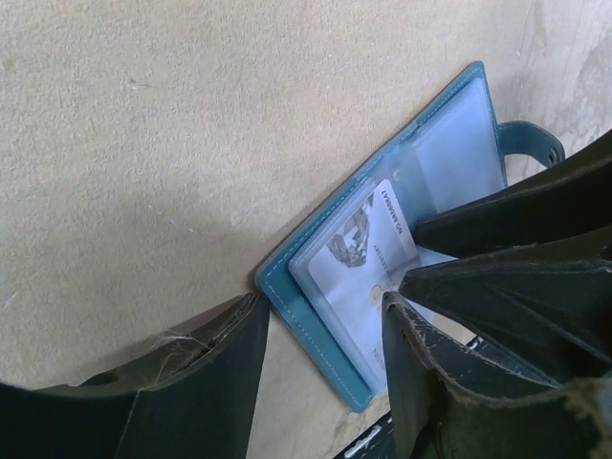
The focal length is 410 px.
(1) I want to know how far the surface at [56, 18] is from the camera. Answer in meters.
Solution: Approximately 0.102 m.
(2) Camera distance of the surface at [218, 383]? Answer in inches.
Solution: I'd estimate 3.5 in.
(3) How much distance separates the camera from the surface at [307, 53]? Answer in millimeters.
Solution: That's 144 mm.
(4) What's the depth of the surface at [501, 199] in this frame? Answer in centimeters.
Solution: It's about 16.8 cm away.
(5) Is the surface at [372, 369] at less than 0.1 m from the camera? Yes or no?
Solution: no
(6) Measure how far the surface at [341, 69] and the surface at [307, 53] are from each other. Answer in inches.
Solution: Straight line: 0.6 in.
